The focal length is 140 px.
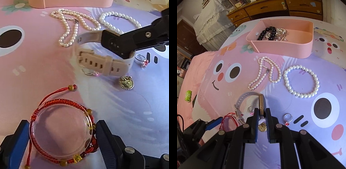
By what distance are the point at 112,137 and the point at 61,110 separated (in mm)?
65

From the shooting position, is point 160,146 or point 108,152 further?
point 160,146

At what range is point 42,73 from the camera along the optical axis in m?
0.152

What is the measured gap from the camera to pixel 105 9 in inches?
9.36

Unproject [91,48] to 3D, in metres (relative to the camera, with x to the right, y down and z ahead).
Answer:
(0.010, -0.048, 0.180)

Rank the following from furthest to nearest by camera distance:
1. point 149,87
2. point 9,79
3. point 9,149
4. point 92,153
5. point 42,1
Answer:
point 42,1 → point 149,87 → point 9,79 → point 92,153 → point 9,149

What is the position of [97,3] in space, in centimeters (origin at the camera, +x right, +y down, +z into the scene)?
(3.0, -15.3, 22.7)

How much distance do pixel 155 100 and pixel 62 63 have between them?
0.412 ft

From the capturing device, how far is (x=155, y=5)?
0.302 m

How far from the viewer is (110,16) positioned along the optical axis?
228 millimetres

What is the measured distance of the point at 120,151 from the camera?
7.2 centimetres

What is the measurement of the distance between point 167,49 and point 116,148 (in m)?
0.215

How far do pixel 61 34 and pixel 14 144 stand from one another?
0.522ft

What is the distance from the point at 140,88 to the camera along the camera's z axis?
0.161 m

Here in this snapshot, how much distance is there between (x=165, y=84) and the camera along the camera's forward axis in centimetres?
17.2

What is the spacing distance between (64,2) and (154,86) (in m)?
0.202

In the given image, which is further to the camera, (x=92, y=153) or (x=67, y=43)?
(x=67, y=43)

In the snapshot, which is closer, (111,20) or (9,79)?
(9,79)

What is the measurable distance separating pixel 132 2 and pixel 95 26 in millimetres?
168

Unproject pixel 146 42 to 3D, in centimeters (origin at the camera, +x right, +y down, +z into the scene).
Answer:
(5.9, -3.9, 11.3)

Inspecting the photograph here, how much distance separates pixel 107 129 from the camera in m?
0.097

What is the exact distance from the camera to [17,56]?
0.523 feet

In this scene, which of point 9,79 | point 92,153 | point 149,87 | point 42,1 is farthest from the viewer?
point 42,1
